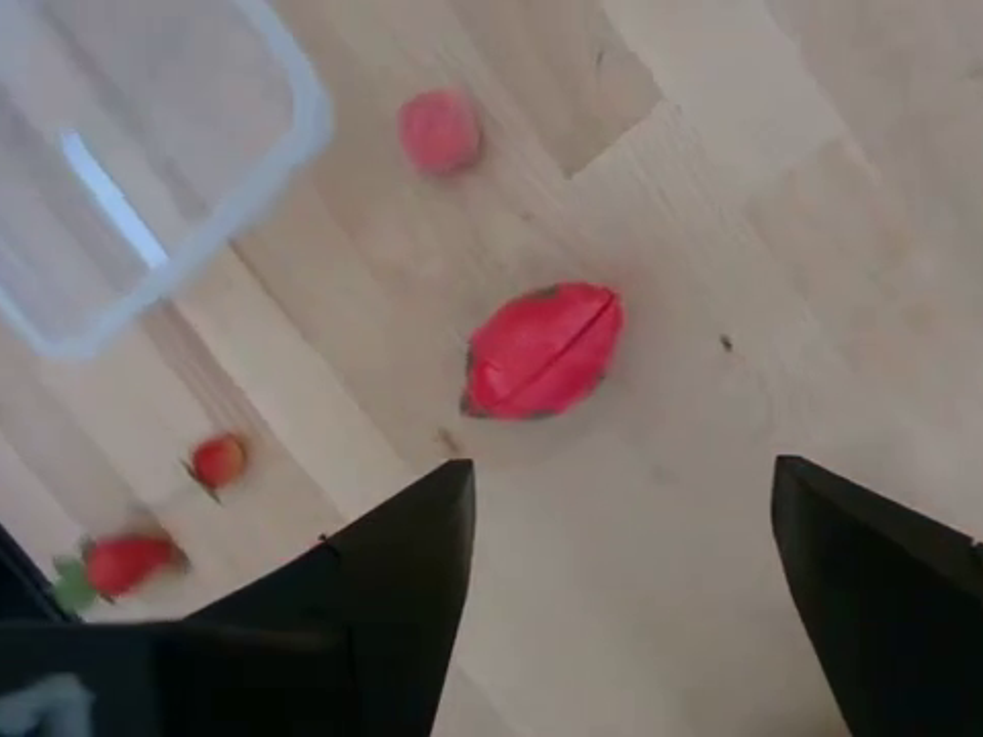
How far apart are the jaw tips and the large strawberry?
About 5.4 in.
